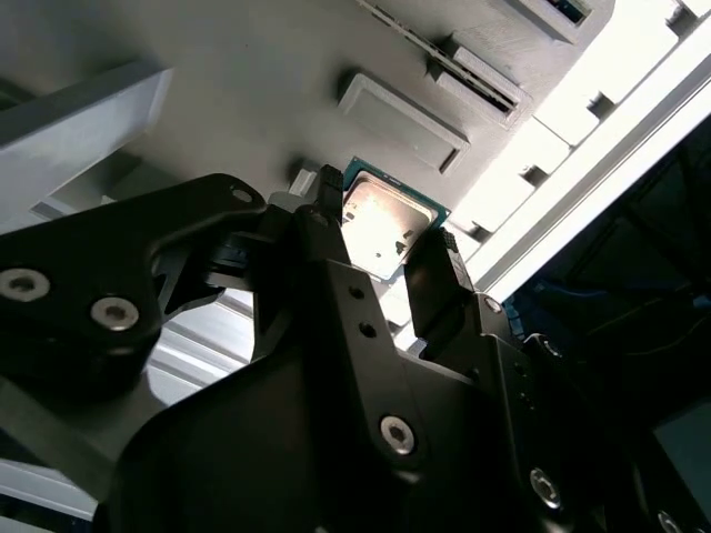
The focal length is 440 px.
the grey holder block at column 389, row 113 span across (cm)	1.7
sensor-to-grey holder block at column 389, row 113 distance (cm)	18.3
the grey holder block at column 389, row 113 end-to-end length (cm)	5.8
